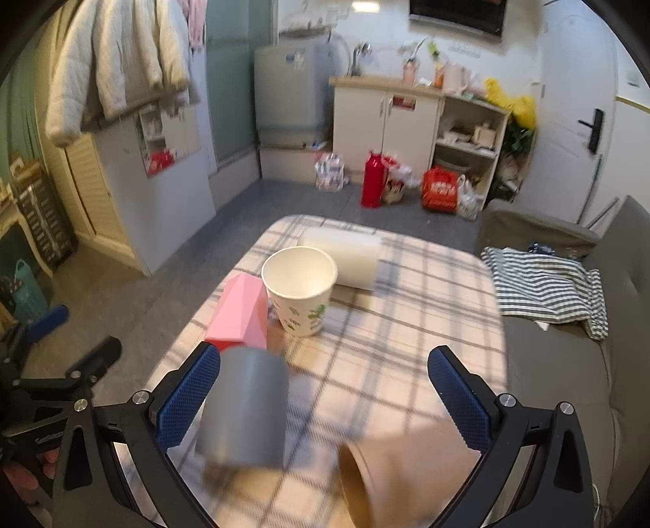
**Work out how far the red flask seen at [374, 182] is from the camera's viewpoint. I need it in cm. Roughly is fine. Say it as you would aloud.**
One hundred forty-one centimetres

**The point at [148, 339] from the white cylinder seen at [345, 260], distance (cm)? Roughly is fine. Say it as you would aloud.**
Ninety-three centimetres

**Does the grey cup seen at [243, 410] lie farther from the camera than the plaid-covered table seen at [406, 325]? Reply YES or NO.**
NO

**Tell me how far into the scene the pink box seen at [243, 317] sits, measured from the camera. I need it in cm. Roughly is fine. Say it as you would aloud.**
Twenty-two centimetres

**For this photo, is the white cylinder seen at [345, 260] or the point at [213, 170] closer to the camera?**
The white cylinder seen at [345, 260]

